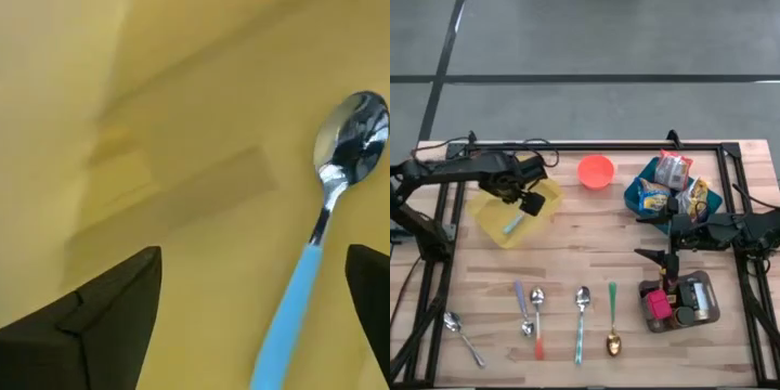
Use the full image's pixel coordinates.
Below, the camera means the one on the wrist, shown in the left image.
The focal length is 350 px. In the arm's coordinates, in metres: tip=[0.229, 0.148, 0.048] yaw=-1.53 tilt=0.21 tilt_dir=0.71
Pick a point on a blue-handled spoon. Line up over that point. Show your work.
Blue-handled spoon: pixel (307, 268)
Spot straight below the gripper: (261, 216)
Gap right in the image ≈ 0.023 m
Gap up in the image ≈ -0.025 m
Image right, in the arm's axes = (cos(yaw), sin(yaw)) = (cos(-1.53), sin(-1.53)) = (0.041, -0.999)
Image up, in the arm's axes = (-sin(yaw), cos(yaw)) = (0.999, 0.041)
Move = gap right × image right + gap up × image up = 0.023 × (0.041, -0.999) + (-0.025) × (0.999, 0.041) = (-0.024, -0.024) m
Target = tip + move = (0.229, 0.148) + (-0.024, -0.024) = (0.205, 0.124) m
Length of the move = √((-0.024)² + (-0.024)²) = 0.034 m
Lined up to begin with (within 0.02 m)? 0.034 ≥ 0.02, so no
